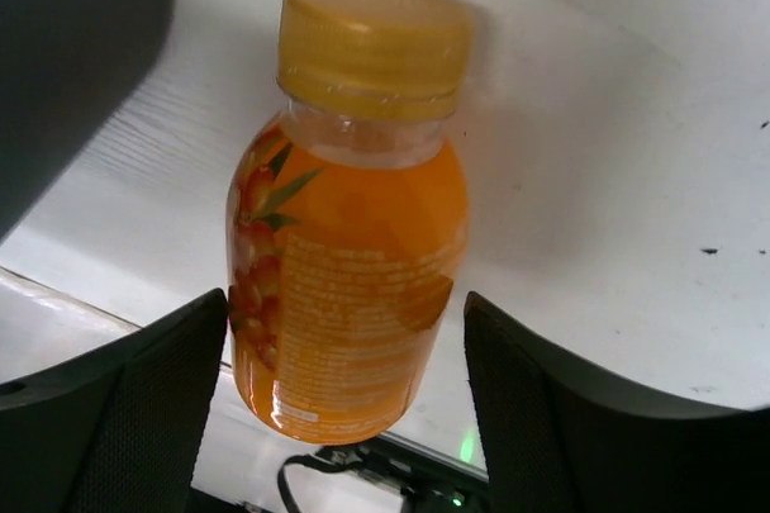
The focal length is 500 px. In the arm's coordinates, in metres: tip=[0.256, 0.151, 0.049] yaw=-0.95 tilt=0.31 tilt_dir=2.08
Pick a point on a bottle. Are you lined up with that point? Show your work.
Bottle: pixel (346, 251)
Where the gripper would land: (344, 300)
Offset right in the picture ≈ 0.008 m
Offset up in the picture ≈ 0.044 m
Picture right, in the arm's axes = (cos(yaw), sin(yaw)) = (cos(-0.95), sin(-0.95)) = (0.582, -0.813)
Picture up, in the arm's axes = (-sin(yaw), cos(yaw)) = (0.813, 0.582)
Move = offset right * picture right + offset up * picture up = 0.008 * (0.582, -0.813) + 0.044 * (0.813, 0.582) = (0.040, 0.019) m
Goal = tip + move = (0.256, 0.151) + (0.040, 0.019) = (0.296, 0.170) m
Distance to move = sqrt(0.040^2 + 0.019^2) = 0.044 m
Lined up (within 0.02 m)? 0.044 >= 0.02, so no
